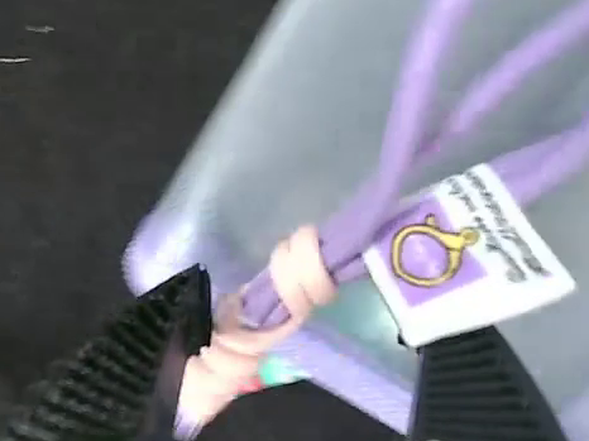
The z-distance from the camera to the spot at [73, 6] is 141 millimetres.
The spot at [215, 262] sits 158 millimetres from the camera.
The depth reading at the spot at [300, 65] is 139 millimetres.
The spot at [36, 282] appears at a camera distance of 171 millimetres.
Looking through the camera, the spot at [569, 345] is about 155 millimetres away.
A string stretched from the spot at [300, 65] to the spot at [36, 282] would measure 103 millimetres.
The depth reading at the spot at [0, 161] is 158 millimetres.
